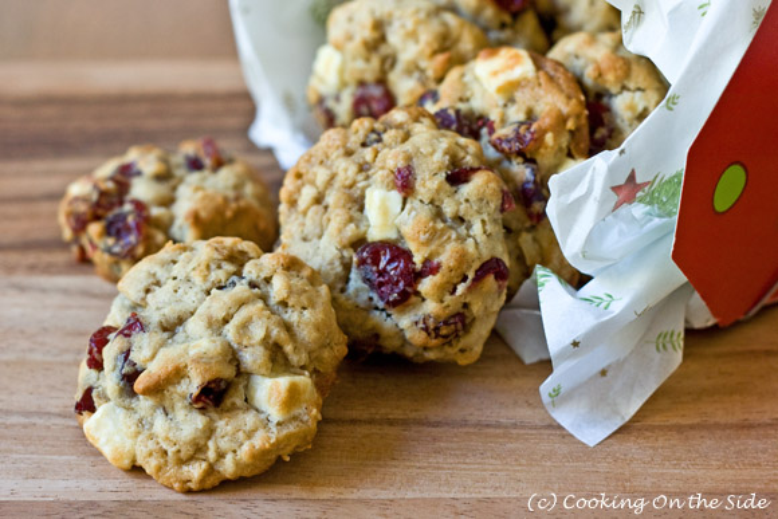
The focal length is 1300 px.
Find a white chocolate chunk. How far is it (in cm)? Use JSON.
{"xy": [113, 435], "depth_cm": 28.5}
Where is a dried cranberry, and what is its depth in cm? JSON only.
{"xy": [388, 271], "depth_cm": 30.1}
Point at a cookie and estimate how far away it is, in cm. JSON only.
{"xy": [209, 364], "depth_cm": 28.0}
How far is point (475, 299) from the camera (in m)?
0.302
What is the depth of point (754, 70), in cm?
28.3
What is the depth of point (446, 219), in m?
0.303
